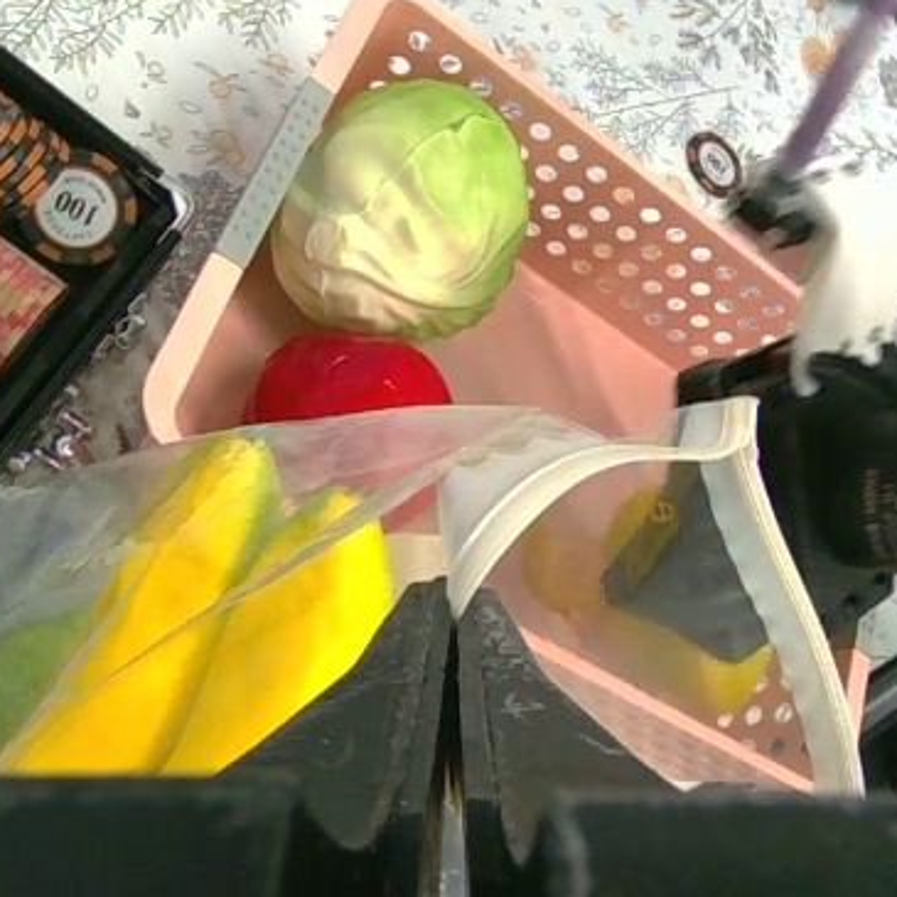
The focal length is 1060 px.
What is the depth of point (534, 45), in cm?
53.8
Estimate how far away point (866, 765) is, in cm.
52.1
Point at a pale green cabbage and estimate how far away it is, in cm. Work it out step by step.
Pixel: (399, 227)
Opposite edges: (366, 332), (449, 85)
Span in pixels = √((449 - 366)² + (332 - 85)²) = 261 px
Physical span ≈ 8.9 cm
Depth = focal length × physical span / span in pixels = 1060 × 8.9 / 261 = 36.1 cm
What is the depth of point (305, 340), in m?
0.366
